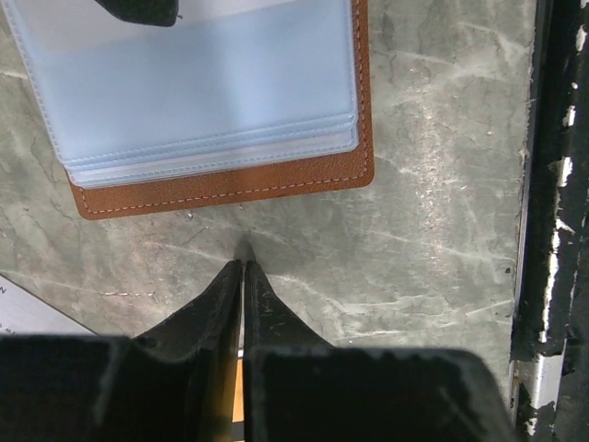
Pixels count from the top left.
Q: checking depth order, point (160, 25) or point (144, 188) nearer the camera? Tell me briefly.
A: Point (160, 25), by the look of it.
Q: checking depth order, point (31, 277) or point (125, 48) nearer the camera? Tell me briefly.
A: Point (125, 48), by the look of it.
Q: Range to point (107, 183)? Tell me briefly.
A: I'd say 12.7 centimeters.
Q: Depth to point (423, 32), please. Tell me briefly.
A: 12.2 centimeters.
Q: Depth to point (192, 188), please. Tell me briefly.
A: Around 13.2 centimeters.
